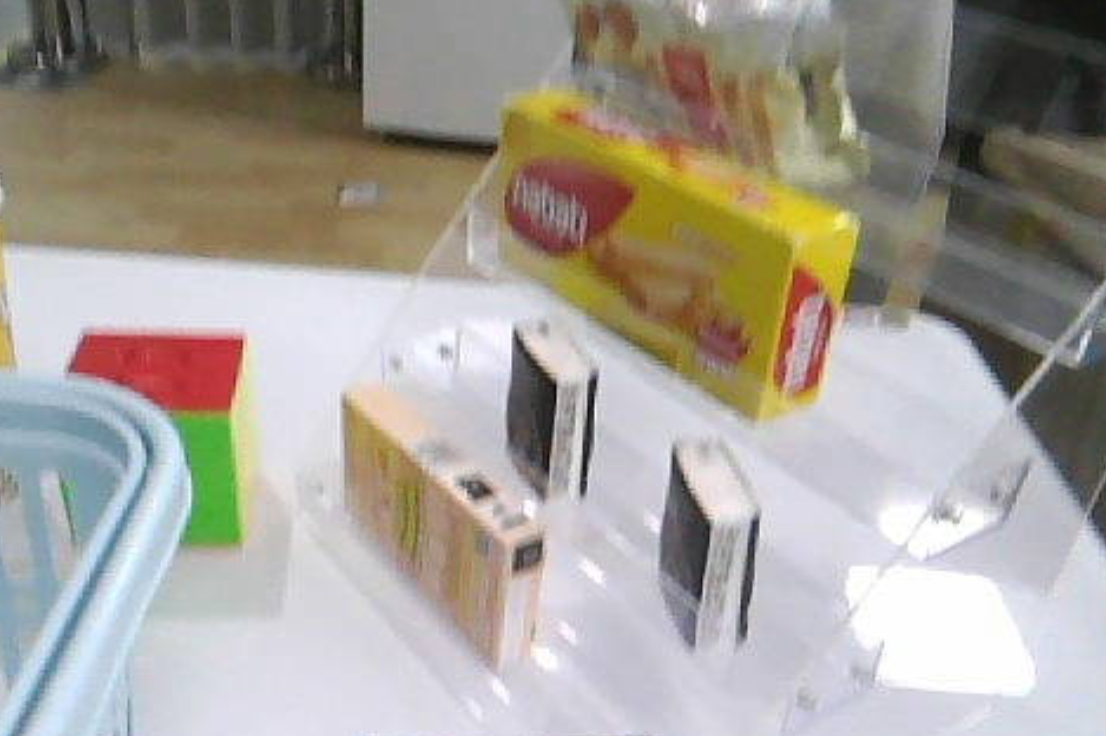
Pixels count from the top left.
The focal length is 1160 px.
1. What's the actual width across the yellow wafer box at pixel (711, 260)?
It measures about 8.7 cm.
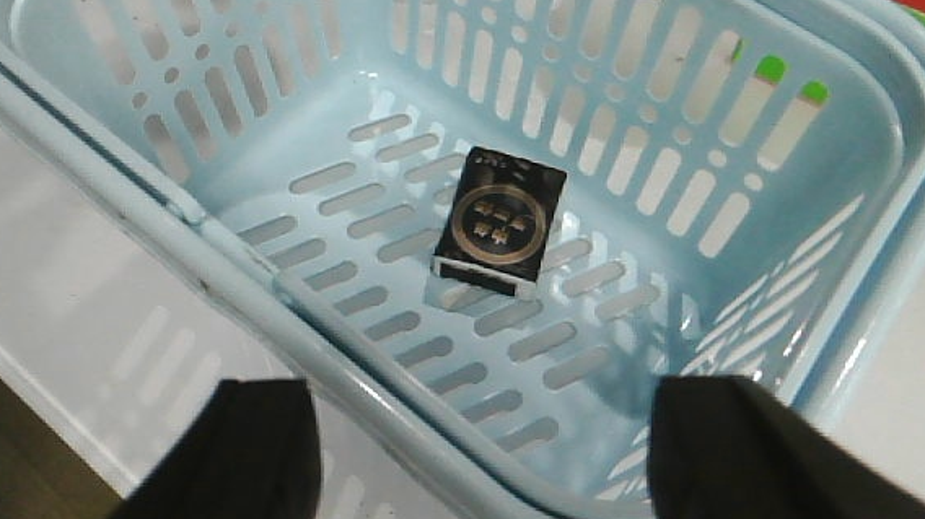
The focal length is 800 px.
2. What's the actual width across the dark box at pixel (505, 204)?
It measures about 5.1 cm.
